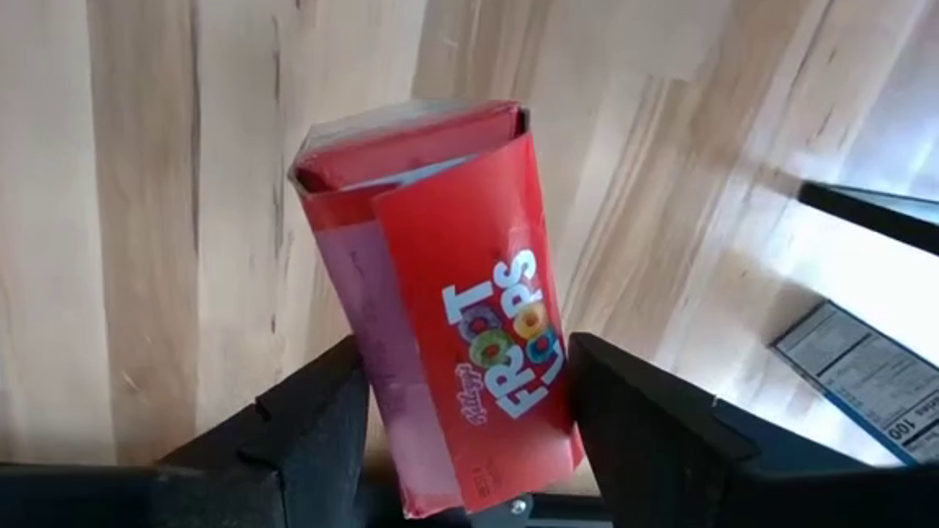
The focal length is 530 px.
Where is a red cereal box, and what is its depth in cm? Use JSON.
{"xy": [413, 174], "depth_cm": 8.4}
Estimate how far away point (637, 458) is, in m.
0.077
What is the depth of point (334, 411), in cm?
7.8
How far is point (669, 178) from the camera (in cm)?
26.3
